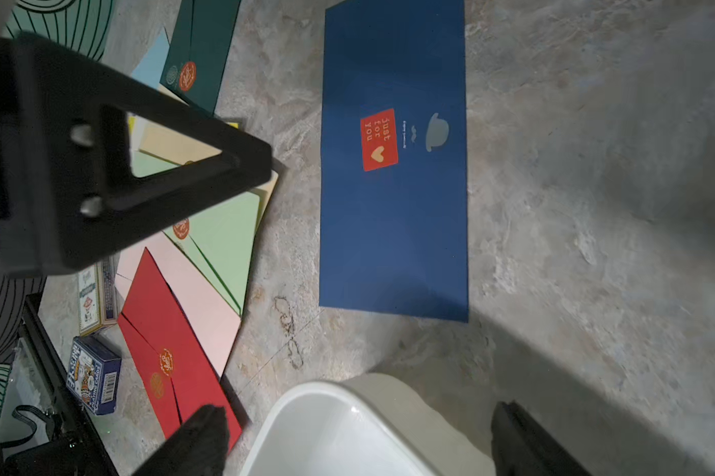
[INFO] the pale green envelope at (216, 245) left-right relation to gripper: left
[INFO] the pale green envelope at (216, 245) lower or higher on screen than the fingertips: higher
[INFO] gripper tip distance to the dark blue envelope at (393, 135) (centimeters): 16.9
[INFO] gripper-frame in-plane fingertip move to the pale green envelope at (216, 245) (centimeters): left by 12.6 and down by 6.6
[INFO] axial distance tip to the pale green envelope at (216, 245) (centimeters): 20.7
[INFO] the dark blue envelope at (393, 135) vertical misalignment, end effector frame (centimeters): up by 3.7
